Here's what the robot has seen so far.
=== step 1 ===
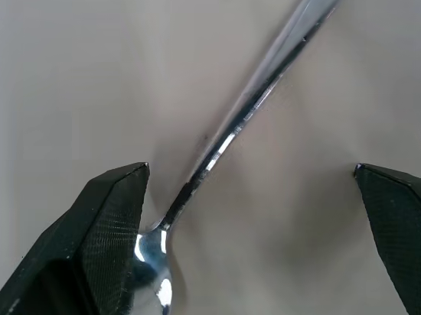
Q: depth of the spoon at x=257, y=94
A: Its depth is about 10.0 cm.
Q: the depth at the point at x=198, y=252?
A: Its depth is about 10.4 cm.
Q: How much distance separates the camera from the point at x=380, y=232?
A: Somewhere near 8.6 cm.
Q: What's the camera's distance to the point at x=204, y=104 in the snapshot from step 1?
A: About 10.2 cm.
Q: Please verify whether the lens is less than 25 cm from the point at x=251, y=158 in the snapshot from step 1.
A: yes
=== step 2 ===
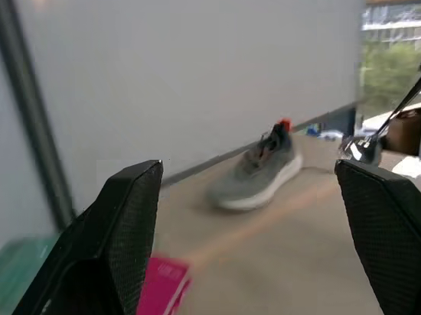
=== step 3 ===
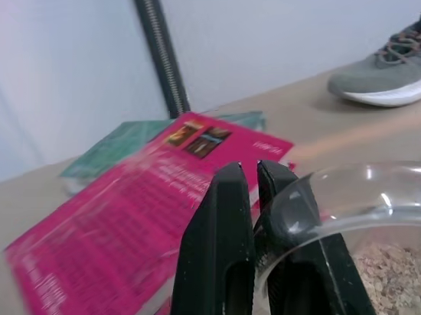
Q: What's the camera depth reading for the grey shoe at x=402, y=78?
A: Around 39.8 cm.
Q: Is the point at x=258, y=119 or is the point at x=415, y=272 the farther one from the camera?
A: The point at x=258, y=119 is the more distant one.
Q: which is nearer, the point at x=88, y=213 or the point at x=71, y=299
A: The point at x=71, y=299, I think.
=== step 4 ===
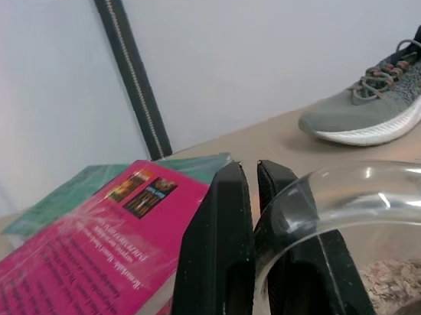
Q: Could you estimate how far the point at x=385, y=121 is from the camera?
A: 36.6 cm, roughly.
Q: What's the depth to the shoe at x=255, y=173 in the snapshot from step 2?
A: It's about 60.2 cm away.
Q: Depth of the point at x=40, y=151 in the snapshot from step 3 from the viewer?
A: About 67.3 cm.
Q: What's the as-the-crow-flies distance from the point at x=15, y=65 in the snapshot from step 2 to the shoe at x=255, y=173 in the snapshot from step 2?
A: It's about 55.2 cm.
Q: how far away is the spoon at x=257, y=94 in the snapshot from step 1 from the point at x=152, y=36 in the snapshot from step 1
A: Around 4.2 cm.
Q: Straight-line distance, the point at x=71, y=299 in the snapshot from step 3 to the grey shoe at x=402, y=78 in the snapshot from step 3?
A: Best guess: 44.8 cm.
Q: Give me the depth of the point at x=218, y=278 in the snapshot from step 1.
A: 10.4 cm.
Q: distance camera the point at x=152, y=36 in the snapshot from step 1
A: I'd say 10.5 cm.
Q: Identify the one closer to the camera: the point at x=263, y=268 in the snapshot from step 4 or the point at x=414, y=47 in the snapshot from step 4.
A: The point at x=263, y=268 in the snapshot from step 4 is closer to the camera.
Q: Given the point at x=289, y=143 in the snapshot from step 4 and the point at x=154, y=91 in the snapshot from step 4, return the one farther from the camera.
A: The point at x=154, y=91 in the snapshot from step 4 sits farther back.
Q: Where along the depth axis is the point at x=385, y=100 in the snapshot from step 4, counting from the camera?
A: Roughly 37.7 cm.
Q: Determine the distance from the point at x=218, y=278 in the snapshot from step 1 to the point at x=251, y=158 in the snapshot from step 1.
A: approx 4.2 cm
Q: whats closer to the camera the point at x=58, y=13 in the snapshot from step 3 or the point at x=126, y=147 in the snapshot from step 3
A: Closer: the point at x=126, y=147 in the snapshot from step 3
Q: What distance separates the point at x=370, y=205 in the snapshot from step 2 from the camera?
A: The depth is 8.0 cm.
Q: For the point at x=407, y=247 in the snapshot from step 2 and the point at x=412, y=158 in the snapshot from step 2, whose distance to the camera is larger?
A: The point at x=412, y=158 in the snapshot from step 2.
